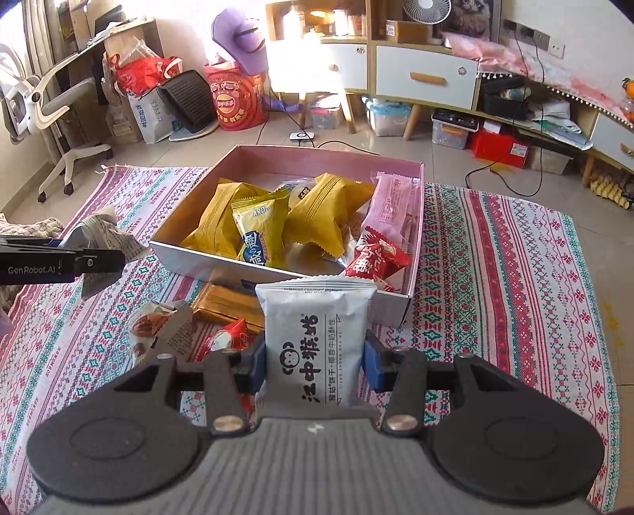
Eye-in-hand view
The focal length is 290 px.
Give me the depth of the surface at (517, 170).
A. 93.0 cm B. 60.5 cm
A. 93.0 cm
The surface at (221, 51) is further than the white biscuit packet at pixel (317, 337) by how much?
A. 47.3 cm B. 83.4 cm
B. 83.4 cm
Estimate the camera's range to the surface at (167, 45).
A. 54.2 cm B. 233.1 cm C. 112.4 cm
C. 112.4 cm
